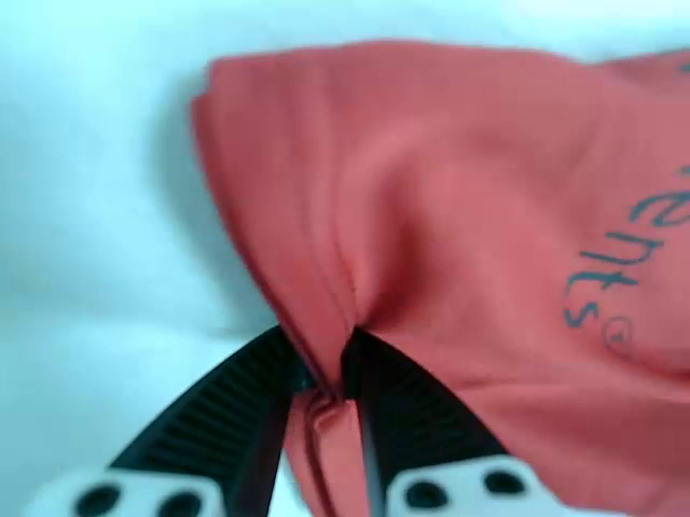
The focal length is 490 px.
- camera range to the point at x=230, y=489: 3.1 in
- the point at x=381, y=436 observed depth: 3.5 in
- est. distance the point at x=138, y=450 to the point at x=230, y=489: 0.7 in
